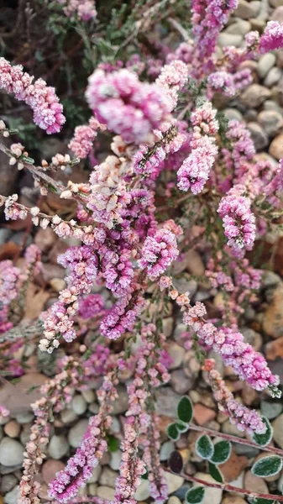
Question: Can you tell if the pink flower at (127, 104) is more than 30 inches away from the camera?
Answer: no

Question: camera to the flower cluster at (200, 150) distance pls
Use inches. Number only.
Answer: 16.8

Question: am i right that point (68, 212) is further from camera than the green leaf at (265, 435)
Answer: yes

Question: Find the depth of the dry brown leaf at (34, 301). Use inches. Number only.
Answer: 23.5

